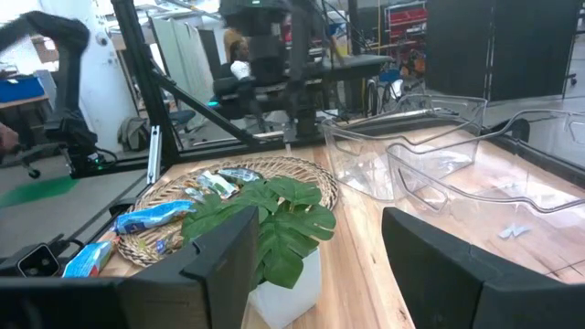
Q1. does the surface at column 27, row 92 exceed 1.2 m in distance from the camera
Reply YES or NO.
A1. YES.

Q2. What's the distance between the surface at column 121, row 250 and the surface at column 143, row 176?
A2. The distance is about 0.42 m.

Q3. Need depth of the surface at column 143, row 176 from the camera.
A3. It's about 0.80 m away.

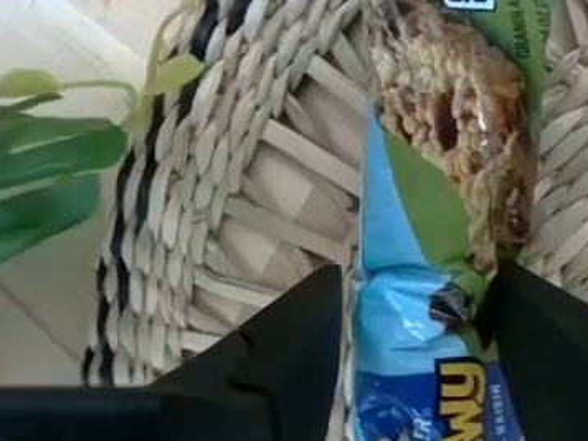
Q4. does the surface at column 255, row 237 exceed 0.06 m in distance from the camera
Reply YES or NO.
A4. YES.

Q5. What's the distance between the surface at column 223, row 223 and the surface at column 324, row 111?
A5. The distance is about 0.04 m.

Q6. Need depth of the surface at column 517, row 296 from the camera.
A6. It's about 0.09 m away.

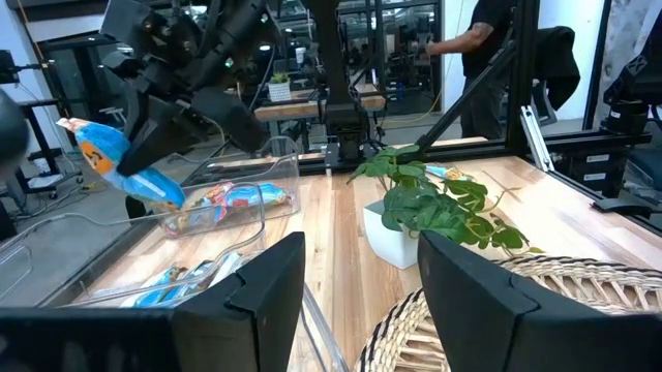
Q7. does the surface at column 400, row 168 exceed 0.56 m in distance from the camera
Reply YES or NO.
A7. NO.

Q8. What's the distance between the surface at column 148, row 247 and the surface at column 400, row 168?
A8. The distance is about 0.42 m.

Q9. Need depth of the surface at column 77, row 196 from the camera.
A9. It's about 3.43 m away.

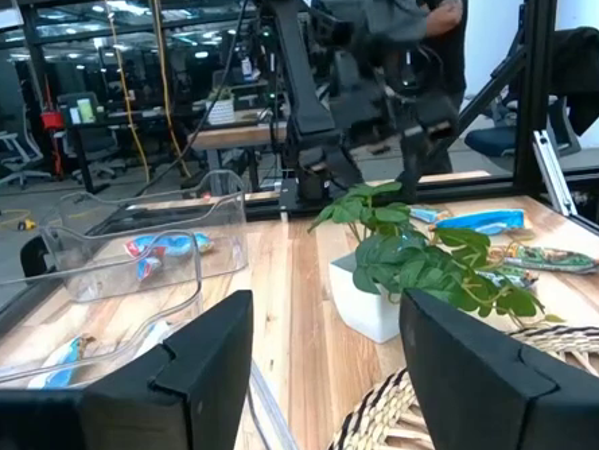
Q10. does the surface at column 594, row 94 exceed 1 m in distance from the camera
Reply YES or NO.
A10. YES.

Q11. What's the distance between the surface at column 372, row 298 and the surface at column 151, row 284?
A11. The distance is about 0.31 m.

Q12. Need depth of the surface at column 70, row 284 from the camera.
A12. It's about 0.54 m away.

